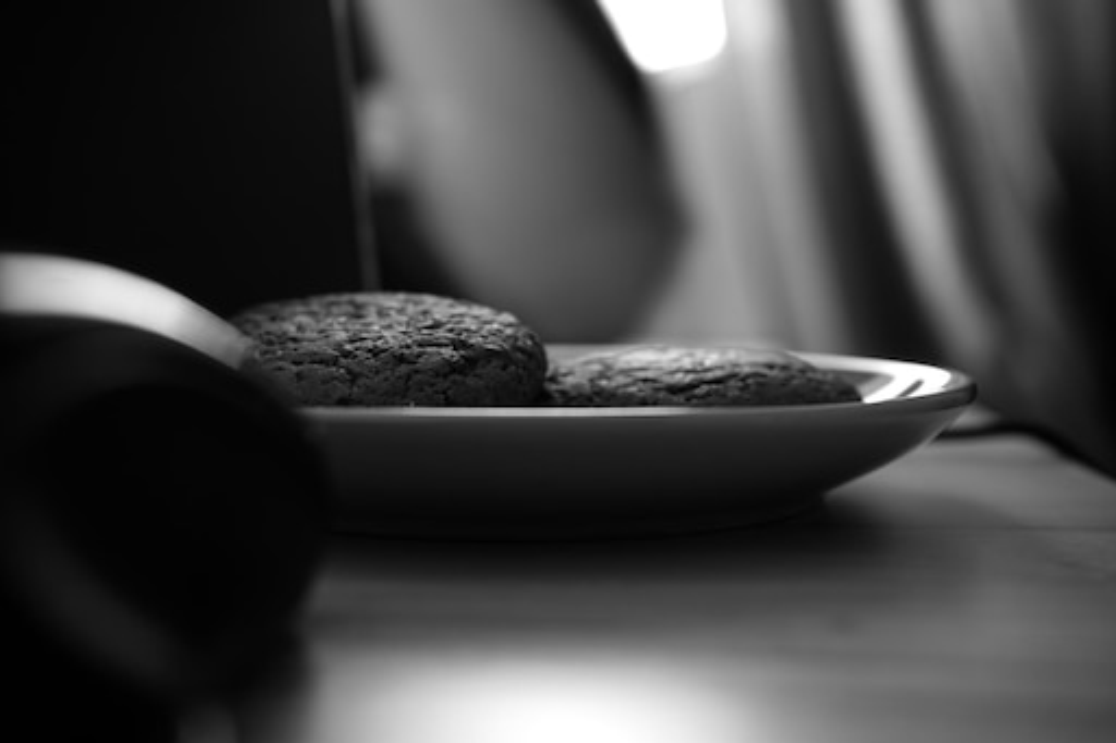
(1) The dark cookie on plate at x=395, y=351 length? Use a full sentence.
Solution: In the real world, the longest dimension of the dark cookie on plate at x=395, y=351 is about 8.1 centimeters.
